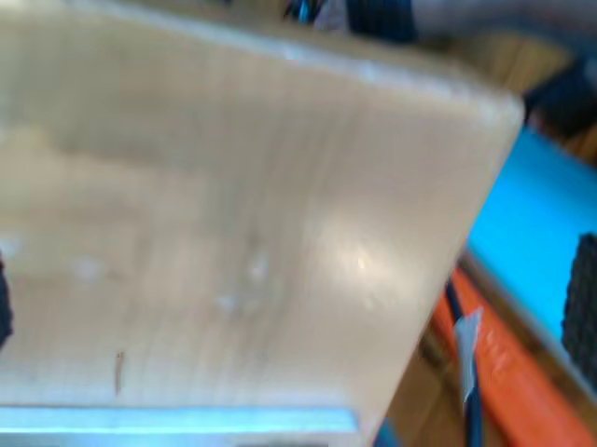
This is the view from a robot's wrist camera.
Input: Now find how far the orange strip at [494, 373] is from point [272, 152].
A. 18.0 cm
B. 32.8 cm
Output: A. 18.0 cm
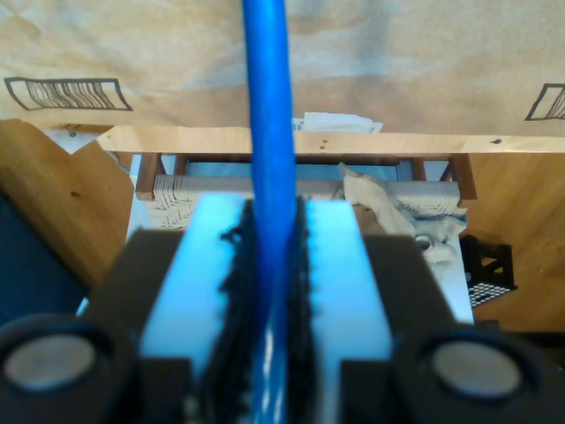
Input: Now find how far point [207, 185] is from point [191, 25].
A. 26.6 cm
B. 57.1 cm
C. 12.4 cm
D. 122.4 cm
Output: D. 122.4 cm
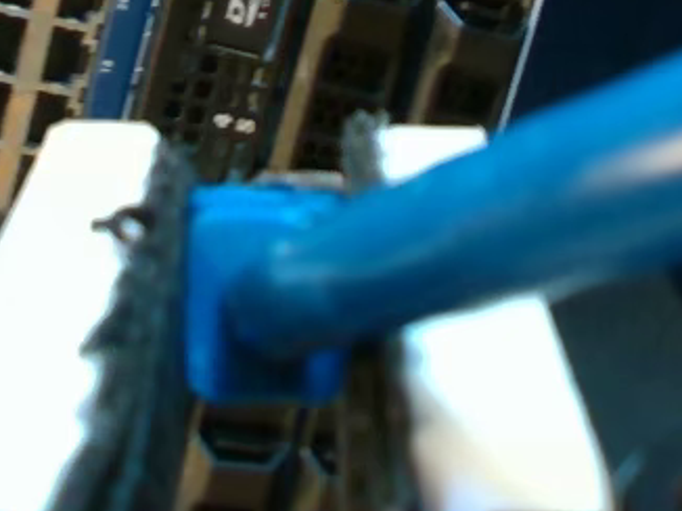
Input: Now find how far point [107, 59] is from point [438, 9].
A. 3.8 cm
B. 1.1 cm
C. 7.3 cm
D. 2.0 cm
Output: C. 7.3 cm
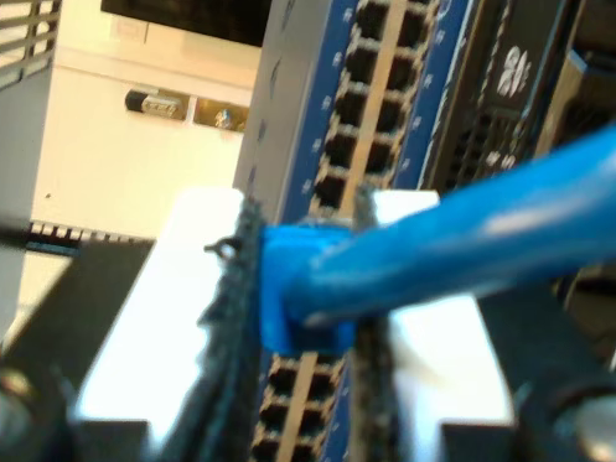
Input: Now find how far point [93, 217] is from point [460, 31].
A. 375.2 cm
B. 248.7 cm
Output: B. 248.7 cm
